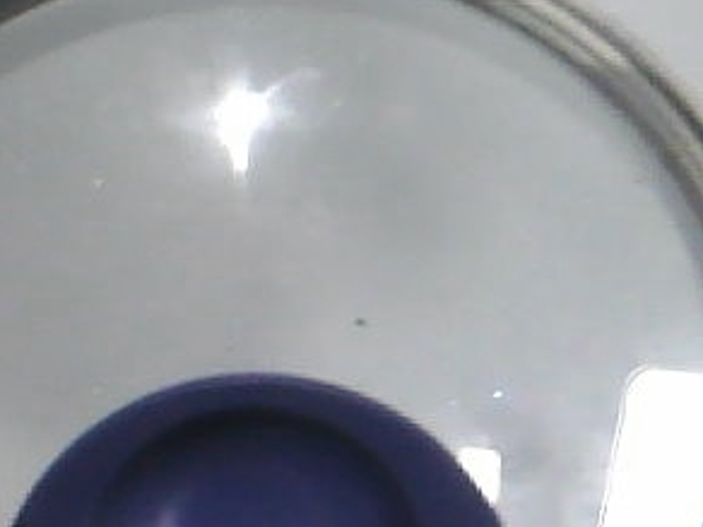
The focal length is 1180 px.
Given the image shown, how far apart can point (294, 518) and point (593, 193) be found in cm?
7.7

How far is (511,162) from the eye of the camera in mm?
185

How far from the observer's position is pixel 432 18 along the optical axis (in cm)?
18.0

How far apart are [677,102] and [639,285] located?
0.096 feet

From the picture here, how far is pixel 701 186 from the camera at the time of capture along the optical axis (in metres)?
0.184

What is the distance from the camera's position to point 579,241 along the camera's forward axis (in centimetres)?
18.7

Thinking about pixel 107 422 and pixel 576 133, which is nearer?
pixel 107 422

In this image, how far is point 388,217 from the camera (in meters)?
0.185

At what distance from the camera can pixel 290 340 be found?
188 mm

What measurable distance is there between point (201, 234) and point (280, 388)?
6.1cm

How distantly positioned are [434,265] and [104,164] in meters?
0.054

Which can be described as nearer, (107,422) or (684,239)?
(107,422)

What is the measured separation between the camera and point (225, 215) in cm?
18.4

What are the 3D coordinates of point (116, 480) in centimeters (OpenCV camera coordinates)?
(-2.6, 2.4, 13.1)

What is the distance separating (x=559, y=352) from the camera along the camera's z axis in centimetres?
19.1

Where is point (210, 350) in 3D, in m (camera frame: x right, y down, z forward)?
(-0.022, 0.014, 0.187)

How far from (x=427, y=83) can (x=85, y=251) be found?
2.32 inches

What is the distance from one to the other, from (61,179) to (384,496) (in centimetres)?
7.8

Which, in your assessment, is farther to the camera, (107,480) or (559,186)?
(559,186)

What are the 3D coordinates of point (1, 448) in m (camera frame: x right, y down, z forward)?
(-0.057, 0.030, 0.189)

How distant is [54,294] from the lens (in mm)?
185
